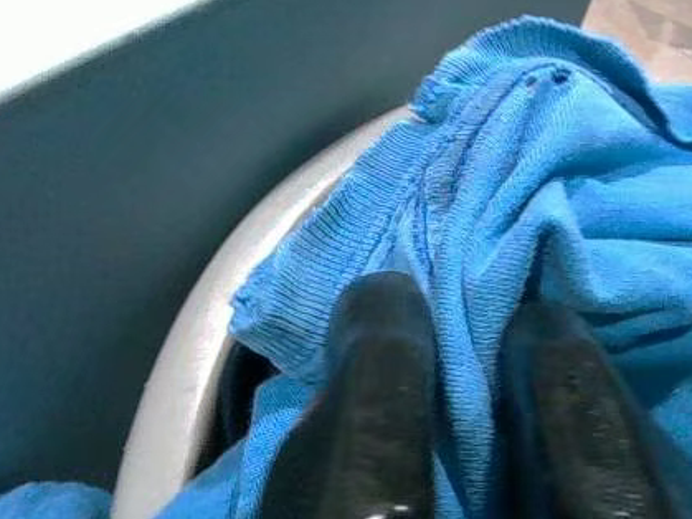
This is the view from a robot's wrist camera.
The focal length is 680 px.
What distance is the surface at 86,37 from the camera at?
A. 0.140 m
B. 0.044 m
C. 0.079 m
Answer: A
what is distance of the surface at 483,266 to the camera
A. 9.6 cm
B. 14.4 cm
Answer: A
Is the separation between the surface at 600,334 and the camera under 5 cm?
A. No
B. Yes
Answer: A
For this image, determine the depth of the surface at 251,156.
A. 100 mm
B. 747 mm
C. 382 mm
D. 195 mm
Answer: D
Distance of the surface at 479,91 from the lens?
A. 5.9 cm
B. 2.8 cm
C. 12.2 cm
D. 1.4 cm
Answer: C
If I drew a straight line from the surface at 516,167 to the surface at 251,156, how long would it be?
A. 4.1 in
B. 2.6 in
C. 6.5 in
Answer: A
